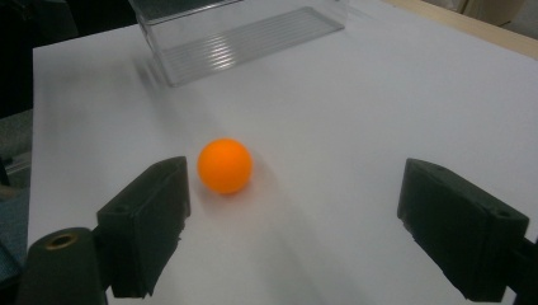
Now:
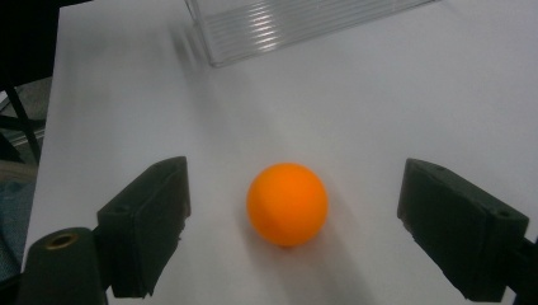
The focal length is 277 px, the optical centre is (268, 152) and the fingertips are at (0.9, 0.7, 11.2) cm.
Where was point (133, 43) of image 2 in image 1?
[102, 74]
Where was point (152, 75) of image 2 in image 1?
[122, 97]
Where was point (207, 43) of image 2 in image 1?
[165, 70]
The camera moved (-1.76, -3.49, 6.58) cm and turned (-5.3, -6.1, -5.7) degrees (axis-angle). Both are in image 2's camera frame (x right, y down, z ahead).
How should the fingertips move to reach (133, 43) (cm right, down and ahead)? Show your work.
Match in image 1: (102, 74)
Lens distortion: small, but the parallax is too slight for a reliable depth
Estimated depth ≈ 28.2 cm
Right of the camera = (x - centre x) · depth / focal length = (133 - 268) · 28.2 / 277 = -13.7 cm
Down from the camera = (y - centre y) · depth / focal length = (43 - 152) · 28.2 / 277 = -11.1 cm
From the fingertips = (right, down, depth) - fingertips = (-13.7, -11.1, 28.2) - (0.9, 0.7, 11.2) = (-14.6, -11.8, 17.0) cm
If I closed now, would that point be between the fingertips? no
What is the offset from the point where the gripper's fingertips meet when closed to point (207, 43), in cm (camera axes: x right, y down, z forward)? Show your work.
Match in image 1: (165, 70)
Lens distortion: small
Without the rotation = (165, 70) rotated by (5.3, 6.1, 5.7) degrees = (204, 36)
Shift in y = 36 - 43 = -7 px, too small to triangulate
Estimated depth ≈ 23.2 cm
Right of the camera = (x - centre x) · depth / focal length = (207 - 268) · 23.2 / 277 = -5.1 cm
Down from the camera = (y - centre y) · depth / focal length = (43 - 152) · 23.2 / 277 = -9.1 cm
From the fingertips = (right, down, depth) - fingertips = (-5.1, -9.1, 23.2) - (0.9, 0.7, 11.2) = (-6.0, -9.8, 12.0) cm
If I closed now, would that point be between the fingertips? no
